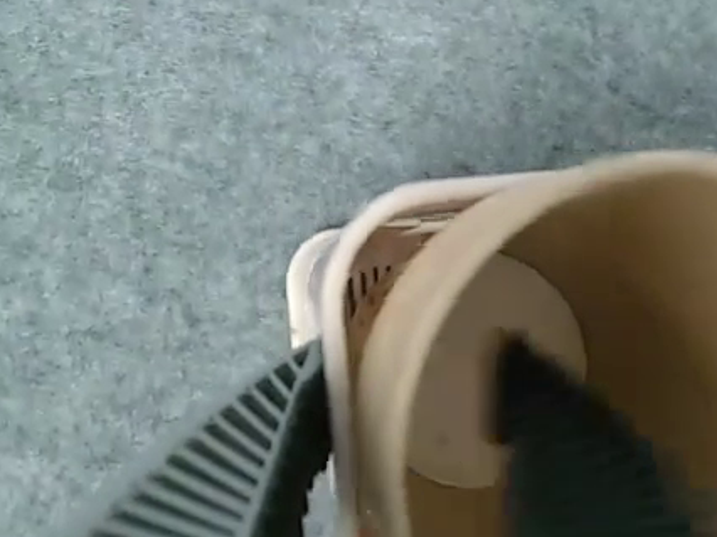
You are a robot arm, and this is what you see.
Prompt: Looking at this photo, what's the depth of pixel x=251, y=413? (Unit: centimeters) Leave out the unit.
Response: 10.9

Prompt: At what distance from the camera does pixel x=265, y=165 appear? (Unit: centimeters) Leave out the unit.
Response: 26.2

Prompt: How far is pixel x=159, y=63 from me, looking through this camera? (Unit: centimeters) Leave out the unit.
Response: 25.8

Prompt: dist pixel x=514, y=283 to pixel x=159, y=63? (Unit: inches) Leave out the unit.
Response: 5.7

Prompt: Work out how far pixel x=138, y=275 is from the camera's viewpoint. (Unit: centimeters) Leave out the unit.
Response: 25.6

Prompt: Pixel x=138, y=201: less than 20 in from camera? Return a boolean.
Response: true

